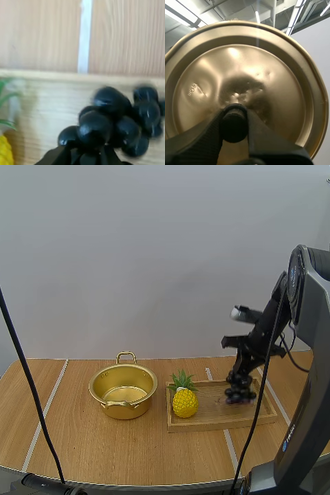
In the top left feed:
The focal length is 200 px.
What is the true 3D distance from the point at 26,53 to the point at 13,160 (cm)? 13.1
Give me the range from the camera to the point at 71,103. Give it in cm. 22.2
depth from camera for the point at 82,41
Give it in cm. 23.2
